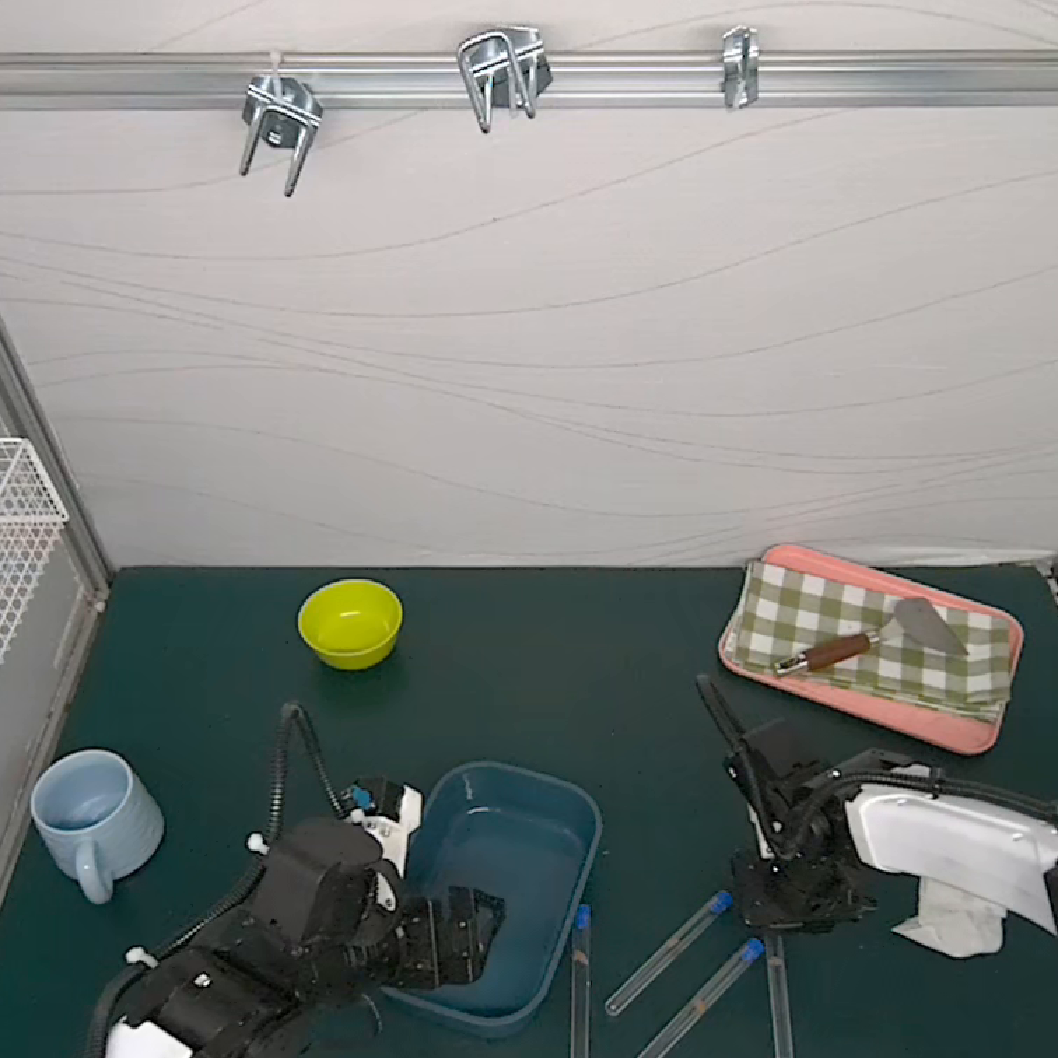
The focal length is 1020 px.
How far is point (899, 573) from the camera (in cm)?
125.1
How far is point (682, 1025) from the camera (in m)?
0.876
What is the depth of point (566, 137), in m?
0.878
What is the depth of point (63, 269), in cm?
97.6
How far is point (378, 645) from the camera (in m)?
1.096
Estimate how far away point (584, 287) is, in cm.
99.1
